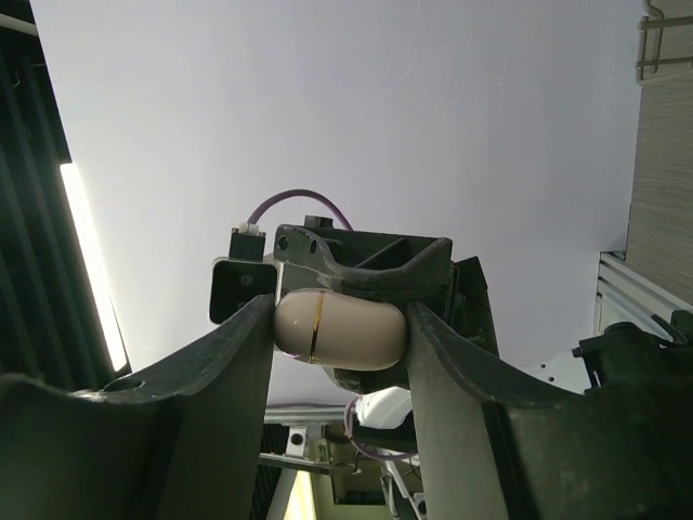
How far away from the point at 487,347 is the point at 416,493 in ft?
1.26

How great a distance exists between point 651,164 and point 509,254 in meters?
0.24

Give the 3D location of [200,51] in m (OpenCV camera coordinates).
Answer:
(-0.238, -0.337, 0.681)

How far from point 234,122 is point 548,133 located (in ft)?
1.67

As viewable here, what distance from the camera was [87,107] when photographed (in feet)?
2.38

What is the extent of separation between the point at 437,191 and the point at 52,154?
2036 mm

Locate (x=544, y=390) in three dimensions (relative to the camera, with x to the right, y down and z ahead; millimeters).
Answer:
(32, 21, 69)

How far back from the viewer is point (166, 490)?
6.2cm

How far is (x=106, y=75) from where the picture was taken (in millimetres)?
706

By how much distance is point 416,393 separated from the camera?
0.381ft

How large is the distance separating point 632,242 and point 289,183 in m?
0.54

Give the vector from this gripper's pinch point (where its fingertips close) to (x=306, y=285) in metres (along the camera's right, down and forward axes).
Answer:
(-0.020, -0.003, 0.089)

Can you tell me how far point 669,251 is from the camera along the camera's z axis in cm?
53.3

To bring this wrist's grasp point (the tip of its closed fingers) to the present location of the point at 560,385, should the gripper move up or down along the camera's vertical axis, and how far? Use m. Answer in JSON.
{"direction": "down", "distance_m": 0.114}

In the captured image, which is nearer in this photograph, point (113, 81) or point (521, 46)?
point (521, 46)

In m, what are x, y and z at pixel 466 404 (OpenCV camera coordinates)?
(0.019, 0.024, 0.068)

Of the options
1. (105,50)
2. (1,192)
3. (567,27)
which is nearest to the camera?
(567,27)

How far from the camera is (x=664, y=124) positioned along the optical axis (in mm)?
531

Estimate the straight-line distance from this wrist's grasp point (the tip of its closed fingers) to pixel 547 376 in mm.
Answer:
388

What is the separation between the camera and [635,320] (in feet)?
2.01

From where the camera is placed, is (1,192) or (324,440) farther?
(1,192)

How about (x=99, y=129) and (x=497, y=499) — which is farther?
(x=99, y=129)

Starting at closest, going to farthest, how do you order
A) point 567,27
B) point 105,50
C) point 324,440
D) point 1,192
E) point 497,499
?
point 497,499, point 567,27, point 105,50, point 324,440, point 1,192

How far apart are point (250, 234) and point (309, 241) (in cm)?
8.1

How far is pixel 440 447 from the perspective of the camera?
0.09 metres

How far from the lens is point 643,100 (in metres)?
0.57

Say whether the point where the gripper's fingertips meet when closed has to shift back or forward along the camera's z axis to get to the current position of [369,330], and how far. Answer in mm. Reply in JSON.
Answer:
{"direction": "back", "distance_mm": 21}
